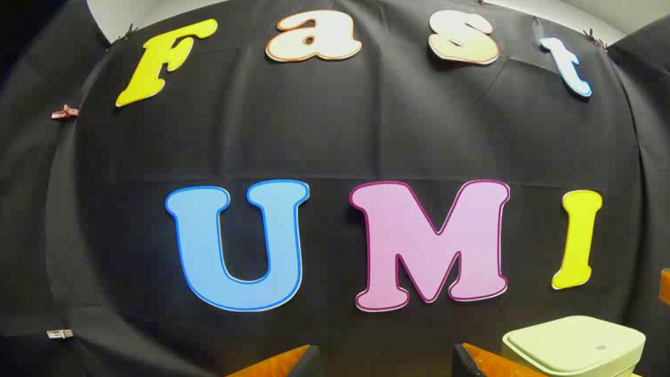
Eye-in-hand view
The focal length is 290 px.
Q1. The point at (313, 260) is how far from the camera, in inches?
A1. 22.4 in

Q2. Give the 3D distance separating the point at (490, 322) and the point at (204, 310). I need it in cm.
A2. 69.2 cm

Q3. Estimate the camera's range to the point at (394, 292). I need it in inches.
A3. 21.5 in

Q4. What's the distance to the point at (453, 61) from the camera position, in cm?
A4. 62.5 cm

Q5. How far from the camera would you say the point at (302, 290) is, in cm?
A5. 56.4 cm

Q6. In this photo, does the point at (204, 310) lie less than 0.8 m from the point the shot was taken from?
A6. yep

